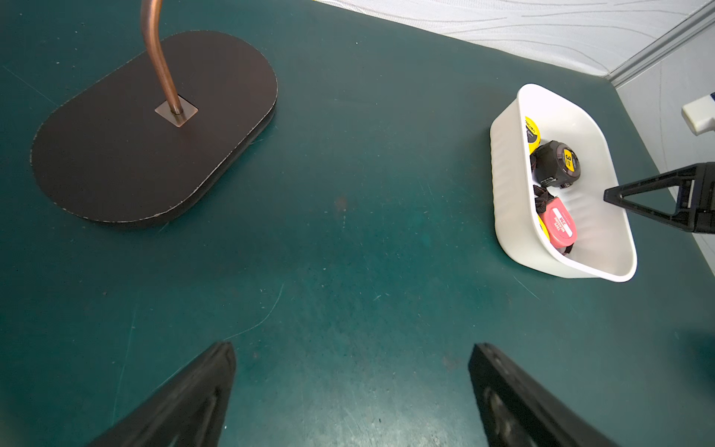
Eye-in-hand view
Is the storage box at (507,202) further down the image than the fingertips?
No.
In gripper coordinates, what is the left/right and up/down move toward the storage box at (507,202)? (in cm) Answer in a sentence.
Shift 18.8 cm to the right and 3.5 cm down.
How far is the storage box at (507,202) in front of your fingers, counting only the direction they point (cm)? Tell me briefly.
22.0 cm.
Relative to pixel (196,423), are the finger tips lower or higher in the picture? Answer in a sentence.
The finger tips are higher in the picture.
